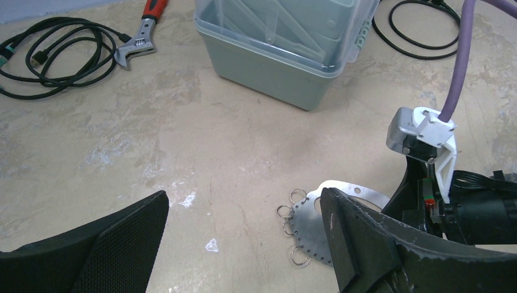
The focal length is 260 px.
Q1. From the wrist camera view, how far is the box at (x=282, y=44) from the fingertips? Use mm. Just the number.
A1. 232

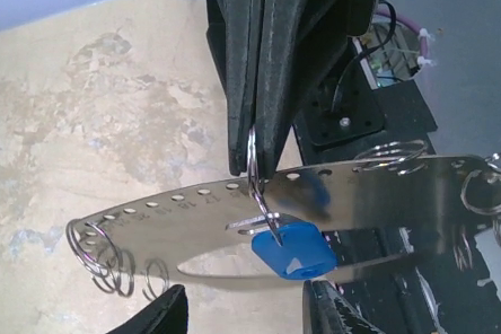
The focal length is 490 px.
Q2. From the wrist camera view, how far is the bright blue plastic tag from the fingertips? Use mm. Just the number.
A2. 18

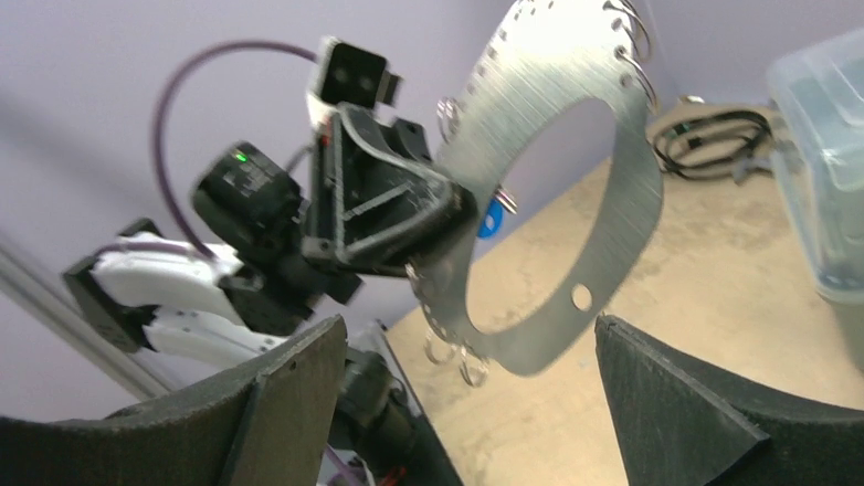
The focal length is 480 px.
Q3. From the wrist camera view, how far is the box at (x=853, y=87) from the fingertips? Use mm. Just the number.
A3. 334

